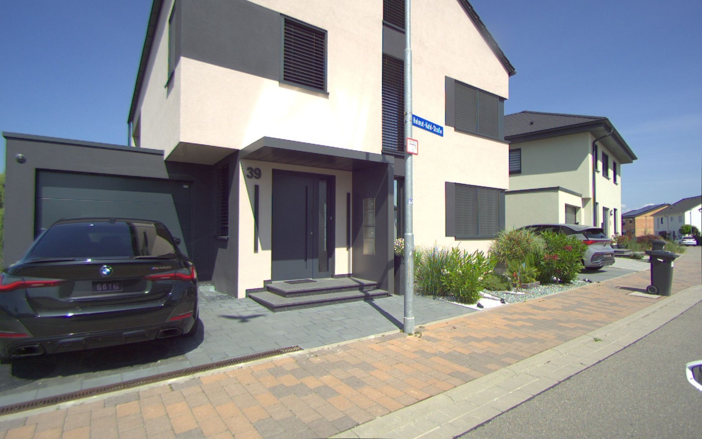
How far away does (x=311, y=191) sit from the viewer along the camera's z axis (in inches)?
307

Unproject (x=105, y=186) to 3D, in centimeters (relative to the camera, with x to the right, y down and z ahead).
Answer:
(-508, -70, 736)

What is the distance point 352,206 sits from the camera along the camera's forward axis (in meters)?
8.17

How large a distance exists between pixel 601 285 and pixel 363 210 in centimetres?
580

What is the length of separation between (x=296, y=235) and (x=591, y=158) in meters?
16.2

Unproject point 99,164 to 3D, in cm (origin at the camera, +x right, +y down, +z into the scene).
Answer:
(-504, -110, 713)

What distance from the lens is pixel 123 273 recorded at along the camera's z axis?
3484 millimetres

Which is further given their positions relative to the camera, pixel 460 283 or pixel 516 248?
pixel 516 248

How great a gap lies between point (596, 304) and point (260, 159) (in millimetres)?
6811

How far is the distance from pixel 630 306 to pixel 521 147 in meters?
13.9

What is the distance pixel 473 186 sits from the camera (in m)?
10.9

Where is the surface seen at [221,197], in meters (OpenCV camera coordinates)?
(-2.94, -0.54, 8.02)

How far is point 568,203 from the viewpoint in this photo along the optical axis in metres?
16.5

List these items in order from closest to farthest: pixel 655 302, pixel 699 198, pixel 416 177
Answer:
pixel 655 302 < pixel 416 177 < pixel 699 198

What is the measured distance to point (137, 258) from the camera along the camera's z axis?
3471 mm

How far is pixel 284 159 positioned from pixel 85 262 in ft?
14.7

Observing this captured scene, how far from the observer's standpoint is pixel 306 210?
25.3ft

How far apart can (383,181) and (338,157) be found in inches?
53.0

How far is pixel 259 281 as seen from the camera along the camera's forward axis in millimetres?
6945

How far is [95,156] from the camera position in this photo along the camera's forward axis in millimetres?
7083

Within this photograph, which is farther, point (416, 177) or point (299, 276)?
point (416, 177)

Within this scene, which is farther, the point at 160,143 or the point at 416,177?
the point at 416,177

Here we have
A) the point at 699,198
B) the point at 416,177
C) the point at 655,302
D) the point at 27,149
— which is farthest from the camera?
the point at 699,198
